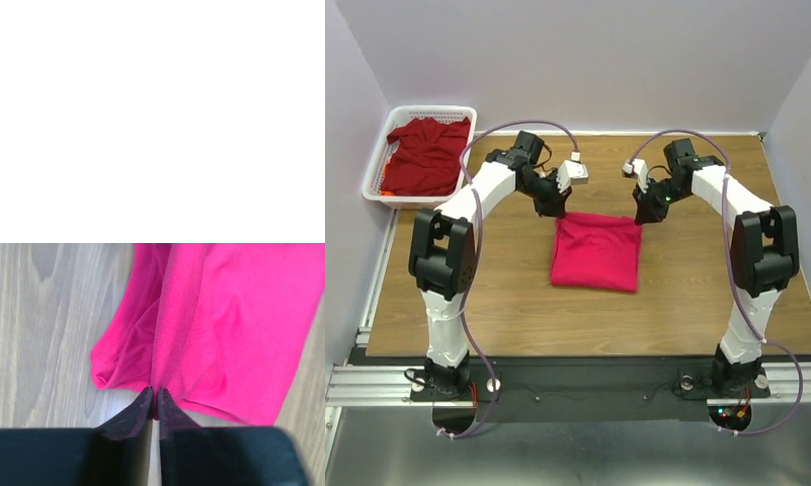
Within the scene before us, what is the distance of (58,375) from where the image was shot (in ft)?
0.75

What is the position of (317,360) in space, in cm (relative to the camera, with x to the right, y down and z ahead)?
(19.7, -0.5, 25.7)

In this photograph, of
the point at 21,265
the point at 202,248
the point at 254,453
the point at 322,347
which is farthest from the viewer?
the point at 322,347

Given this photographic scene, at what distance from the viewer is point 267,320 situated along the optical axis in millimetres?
232

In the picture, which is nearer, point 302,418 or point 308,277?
point 308,277

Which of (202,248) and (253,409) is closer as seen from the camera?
(202,248)

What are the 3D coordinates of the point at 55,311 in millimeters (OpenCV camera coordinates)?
(-116, -57, 223)

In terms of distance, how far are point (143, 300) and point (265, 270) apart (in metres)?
0.14

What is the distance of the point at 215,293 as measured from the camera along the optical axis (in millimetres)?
219

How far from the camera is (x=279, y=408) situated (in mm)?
241

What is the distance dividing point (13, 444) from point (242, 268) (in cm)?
24.9

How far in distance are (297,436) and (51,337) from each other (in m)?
0.33

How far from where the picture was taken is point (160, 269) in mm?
215

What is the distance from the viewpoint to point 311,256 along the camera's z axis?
22.6cm

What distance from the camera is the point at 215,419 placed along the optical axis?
9.82 inches

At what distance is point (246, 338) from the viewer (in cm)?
23.1

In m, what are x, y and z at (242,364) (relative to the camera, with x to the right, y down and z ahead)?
(0.091, 0.000, 0.233)

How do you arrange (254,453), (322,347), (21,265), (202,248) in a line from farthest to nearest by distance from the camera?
1. (322,347)
2. (21,265)
3. (202,248)
4. (254,453)

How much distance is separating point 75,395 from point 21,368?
6.4 centimetres

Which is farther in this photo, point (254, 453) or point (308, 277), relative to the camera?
point (308, 277)

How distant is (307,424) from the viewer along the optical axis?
264 mm

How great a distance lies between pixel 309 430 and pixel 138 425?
28.1cm

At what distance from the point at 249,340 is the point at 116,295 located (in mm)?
157
